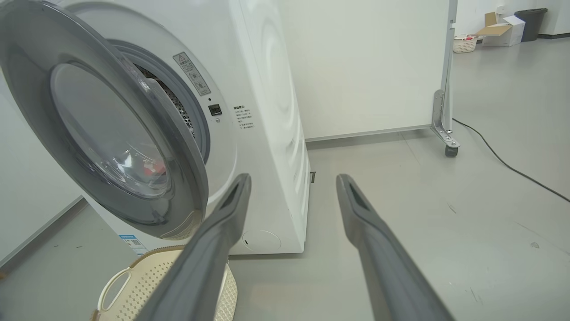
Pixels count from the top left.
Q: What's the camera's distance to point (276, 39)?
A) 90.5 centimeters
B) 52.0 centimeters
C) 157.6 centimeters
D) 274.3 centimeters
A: B) 52.0 centimeters
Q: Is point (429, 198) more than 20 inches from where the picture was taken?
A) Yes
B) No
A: A) Yes
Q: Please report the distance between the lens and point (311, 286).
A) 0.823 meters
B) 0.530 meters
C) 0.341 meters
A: B) 0.530 meters
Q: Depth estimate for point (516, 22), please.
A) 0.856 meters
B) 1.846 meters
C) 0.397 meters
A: B) 1.846 meters
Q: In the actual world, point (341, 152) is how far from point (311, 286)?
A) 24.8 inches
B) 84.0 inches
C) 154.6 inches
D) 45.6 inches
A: A) 24.8 inches
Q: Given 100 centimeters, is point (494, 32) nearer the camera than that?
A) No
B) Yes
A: A) No
